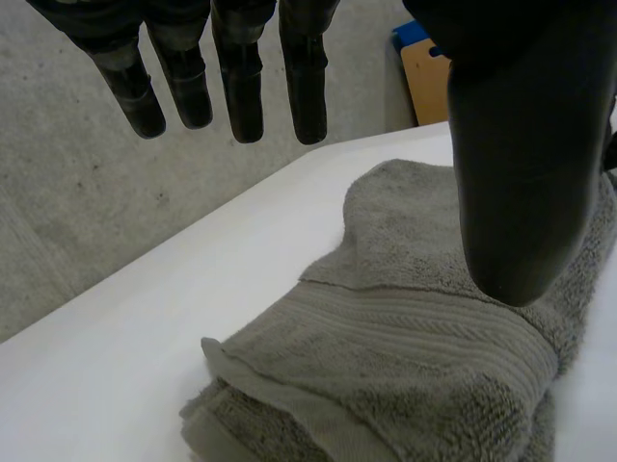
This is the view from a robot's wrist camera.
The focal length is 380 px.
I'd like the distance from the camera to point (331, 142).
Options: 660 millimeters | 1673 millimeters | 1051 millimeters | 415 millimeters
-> 1051 millimeters
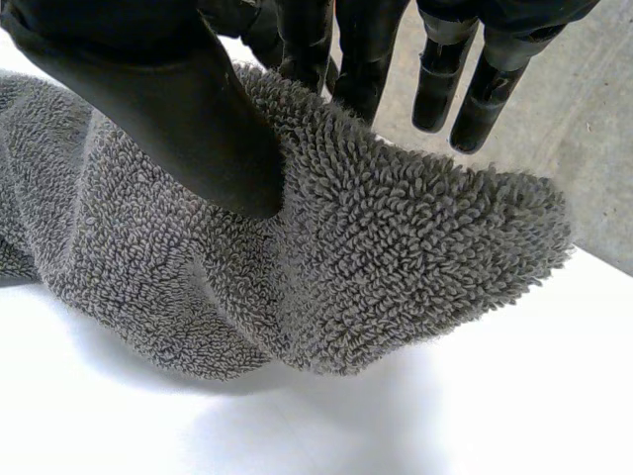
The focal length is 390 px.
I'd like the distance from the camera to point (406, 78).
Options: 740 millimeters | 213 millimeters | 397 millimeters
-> 740 millimeters
